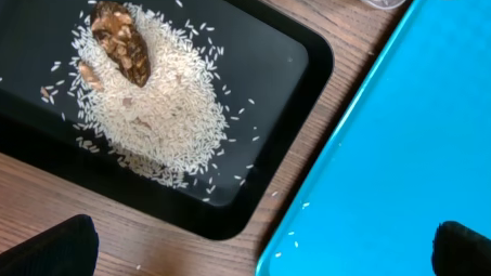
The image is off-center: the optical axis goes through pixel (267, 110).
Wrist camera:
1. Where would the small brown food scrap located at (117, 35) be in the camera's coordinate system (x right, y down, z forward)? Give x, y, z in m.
(-0.110, -0.056, 0.259)
